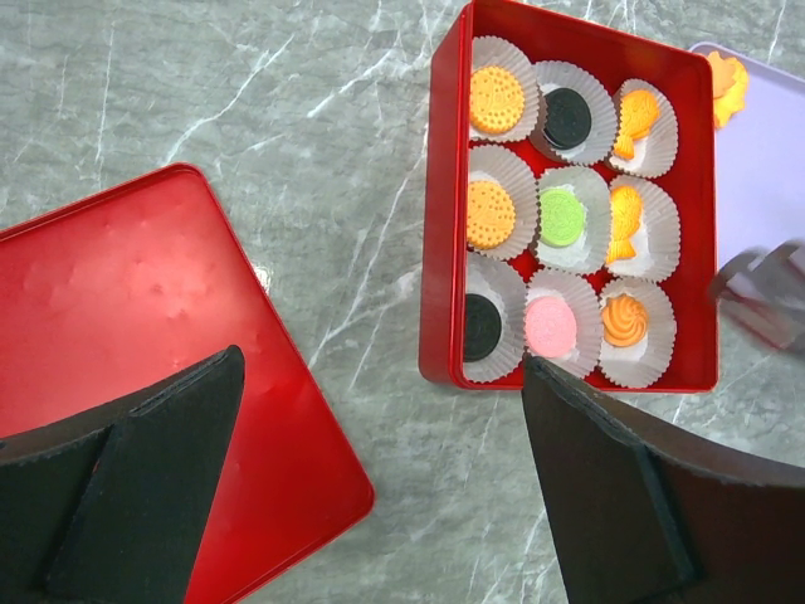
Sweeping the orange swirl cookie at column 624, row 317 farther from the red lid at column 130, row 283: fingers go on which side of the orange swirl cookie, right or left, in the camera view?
Left.
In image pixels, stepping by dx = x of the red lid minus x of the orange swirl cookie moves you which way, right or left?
Left.
